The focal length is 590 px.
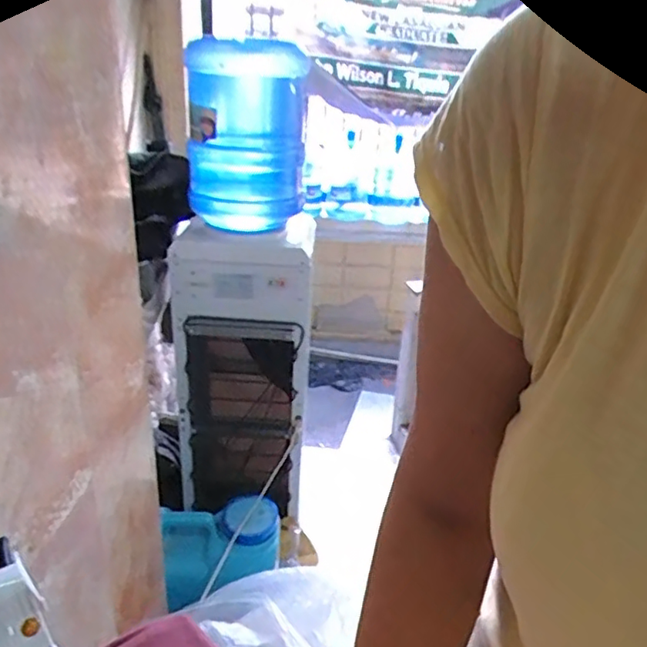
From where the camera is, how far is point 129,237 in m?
0.825

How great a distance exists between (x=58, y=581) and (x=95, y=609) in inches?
5.78

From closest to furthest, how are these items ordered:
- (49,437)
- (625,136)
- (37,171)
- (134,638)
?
(625,136)
(134,638)
(37,171)
(49,437)

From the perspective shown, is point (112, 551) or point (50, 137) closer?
point (50, 137)

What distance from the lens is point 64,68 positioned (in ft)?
2.073

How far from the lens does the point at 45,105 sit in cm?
63.1

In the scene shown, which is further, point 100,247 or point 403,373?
point 403,373

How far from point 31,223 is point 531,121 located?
557 mm

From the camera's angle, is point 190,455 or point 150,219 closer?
point 150,219

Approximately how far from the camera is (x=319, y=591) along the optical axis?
1.030 meters

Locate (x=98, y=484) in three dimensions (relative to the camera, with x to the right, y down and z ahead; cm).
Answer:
(-31.1, 22.2, 80.8)

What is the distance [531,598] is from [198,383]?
1.291 metres

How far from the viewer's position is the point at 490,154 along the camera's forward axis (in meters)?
0.242

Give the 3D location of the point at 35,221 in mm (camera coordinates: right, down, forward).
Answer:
(-309, -109, 628)

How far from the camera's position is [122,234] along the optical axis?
80.6cm

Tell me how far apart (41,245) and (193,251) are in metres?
0.647

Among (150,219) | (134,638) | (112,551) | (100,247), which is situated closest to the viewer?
(134,638)

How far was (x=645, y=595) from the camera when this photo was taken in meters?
0.219

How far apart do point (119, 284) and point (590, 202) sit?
688 millimetres

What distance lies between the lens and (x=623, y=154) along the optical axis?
20.9 cm

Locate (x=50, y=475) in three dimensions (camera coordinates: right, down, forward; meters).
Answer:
(-0.316, 0.176, 0.677)

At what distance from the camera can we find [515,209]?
24.1cm

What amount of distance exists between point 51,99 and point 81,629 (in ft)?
2.267
